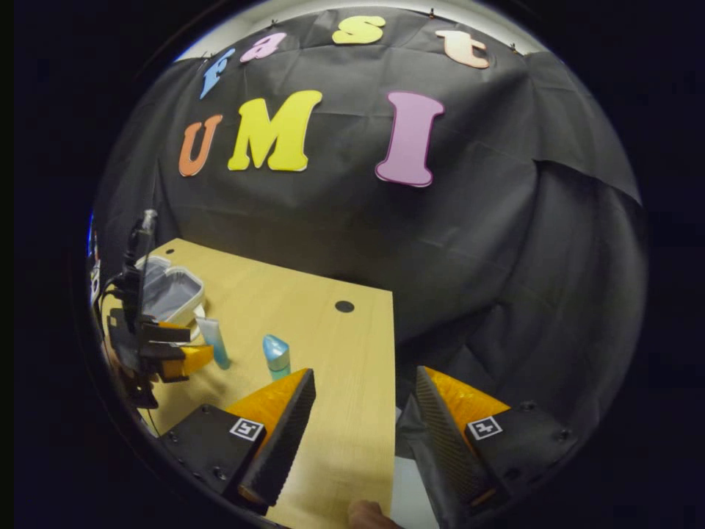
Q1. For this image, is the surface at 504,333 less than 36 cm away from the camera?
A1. no

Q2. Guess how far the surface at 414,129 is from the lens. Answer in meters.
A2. 0.596

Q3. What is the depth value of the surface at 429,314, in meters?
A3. 0.854

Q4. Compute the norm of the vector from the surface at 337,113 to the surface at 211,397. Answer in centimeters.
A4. 88.1

